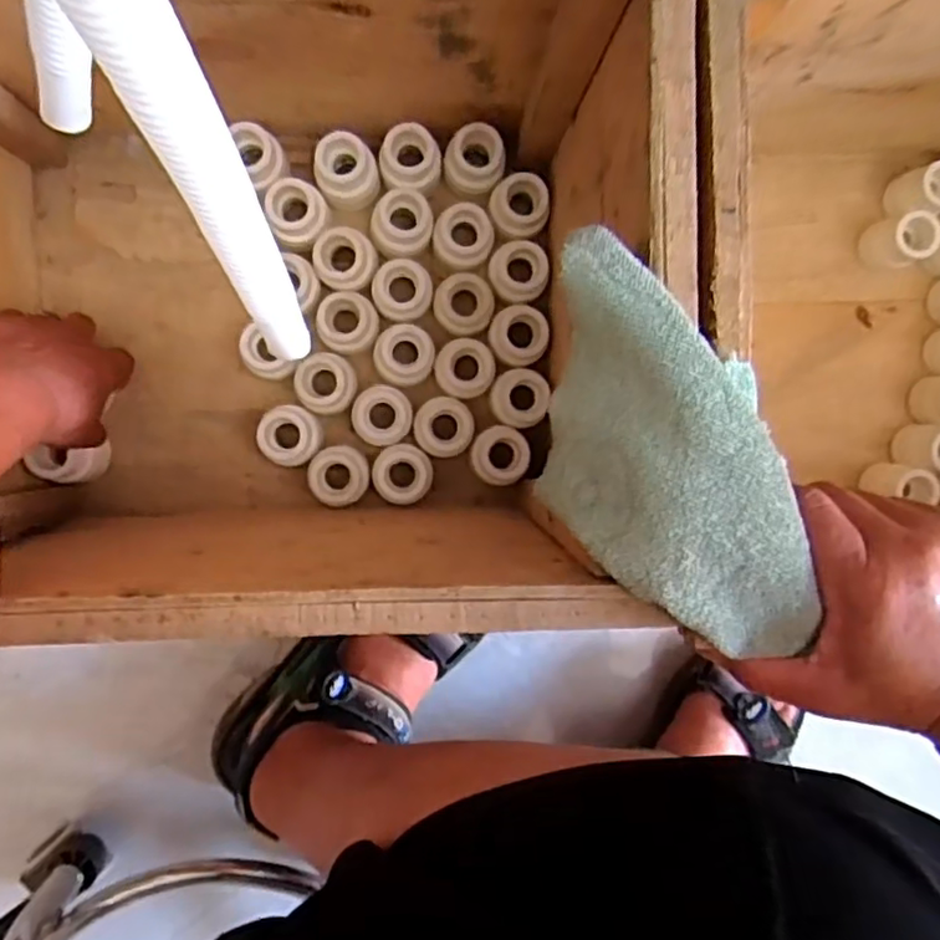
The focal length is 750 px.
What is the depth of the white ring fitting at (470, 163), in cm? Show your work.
Opposite edges: (475, 122), (475, 195)
Real size ≈ 5.2 cm
Size in pixels = 195 − 122 = 73 px
Distance = focal length × real size ÷ size in pixels = 750 × 5.2 ÷ 73 = 53.4 cm
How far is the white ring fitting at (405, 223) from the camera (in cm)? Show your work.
Opposite edges: (401, 188), (401, 258)
Real size ≈ 4.9 cm
Size in pixels = 258 − 188 = 70 px
Distance = focal length × real size ÷ size in pixels = 750 × 4.9 ÷ 70 = 52.5 cm
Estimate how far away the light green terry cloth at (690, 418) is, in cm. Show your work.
Opposite edges: (571, 234), (805, 650)
Real size ≈ 19.9 cm
Size in pixels = √((805 − 571)² + (650 − 234)²) = 477 px
Distance = focal length × real size ÷ size in pixels = 750 × 19.9 ÷ 477 = 31.3 cm
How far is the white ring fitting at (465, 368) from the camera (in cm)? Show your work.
Opposite edges: (434, 368), (495, 368)
Real size ≈ 4.4 cm
Size in pixels = 495 − 434 = 61 px
Distance = focal length × real size ÷ size in pixels = 750 × 4.4 ÷ 61 = 54.1 cm
